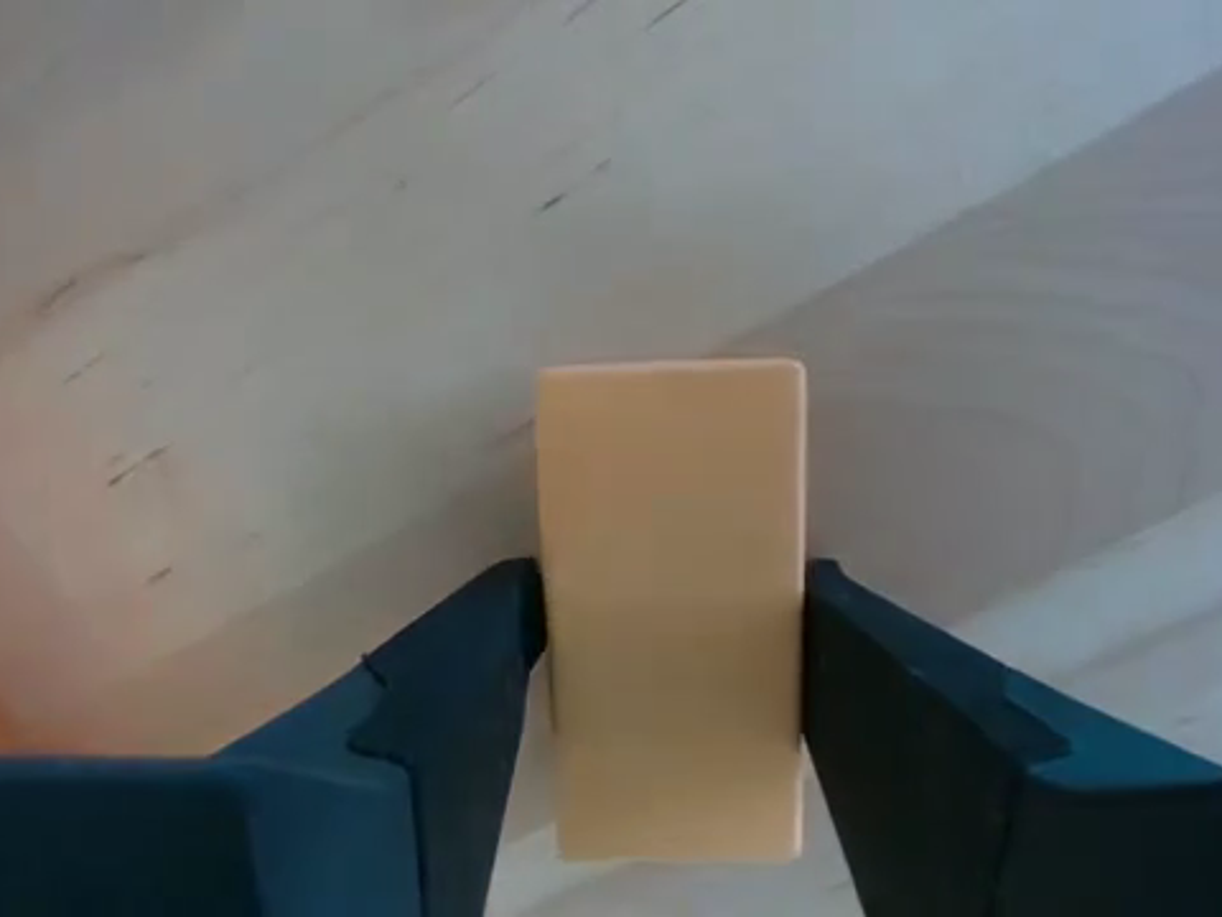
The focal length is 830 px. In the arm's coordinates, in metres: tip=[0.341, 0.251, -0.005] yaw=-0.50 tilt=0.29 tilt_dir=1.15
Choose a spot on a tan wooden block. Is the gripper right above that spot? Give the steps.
Tan wooden block: at (665, 510)
Going straight down, the gripper lands at: (653, 610)
Error right in the image ≈ 0.000 m
Error up in the image ≈ 0.015 m
Image right, in the arm's axes = (cos(yaw), sin(yaw)) = (cos(-0.50), sin(-0.50)) = (0.878, -0.479)
Image up, in the arm's axes = (-sin(yaw), cos(yaw)) = (0.479, 0.878)
Move = error right · image right + error up · image up = 0.000 · (0.878, -0.479) + 0.015 · (0.479, 0.878) = (0.007, 0.013) m
Goal = tip + move = (0.341, 0.251) + (0.007, 0.013) = (0.348, 0.264) m
Distance to move = √(0.007² + 0.013²) = 0.015 m
Lined up (within 0.02 m)? 0.015 < 0.02, so yes
